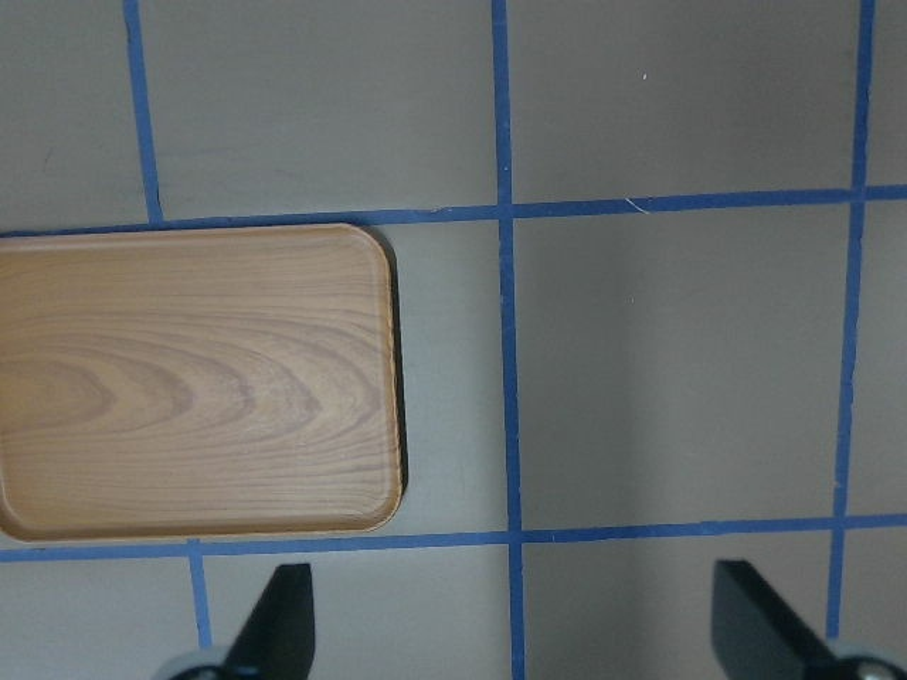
Relative to the gripper, how far over to the left or right is the tray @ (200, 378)?
Answer:
20.0 centimeters left
how much further does the gripper need to advance to be level with the tray
Answer:
about 31.5 centimeters
